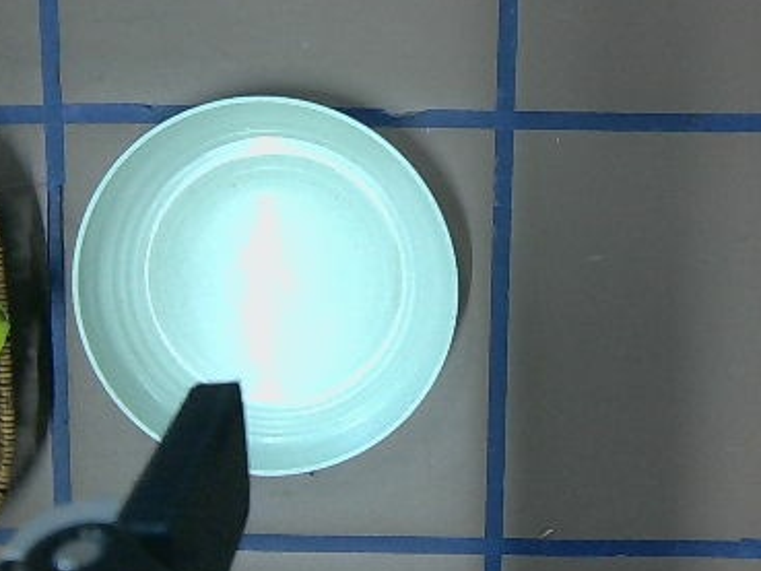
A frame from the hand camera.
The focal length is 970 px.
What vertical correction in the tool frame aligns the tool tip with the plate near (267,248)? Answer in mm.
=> 76 down
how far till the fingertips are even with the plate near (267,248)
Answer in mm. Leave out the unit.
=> 343
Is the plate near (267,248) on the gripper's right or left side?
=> left
